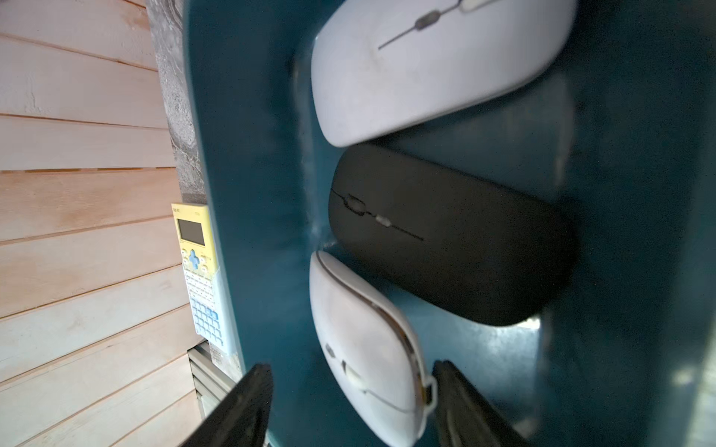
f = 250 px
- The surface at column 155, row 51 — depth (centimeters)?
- 26 cm.
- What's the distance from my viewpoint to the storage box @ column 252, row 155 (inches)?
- 6 in.
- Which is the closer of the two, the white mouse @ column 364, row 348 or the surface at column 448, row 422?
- The surface at column 448, row 422.
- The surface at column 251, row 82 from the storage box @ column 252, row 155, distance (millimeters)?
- 37 mm.
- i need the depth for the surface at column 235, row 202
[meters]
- 0.14 m.
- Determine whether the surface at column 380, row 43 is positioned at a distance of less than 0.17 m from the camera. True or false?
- True.
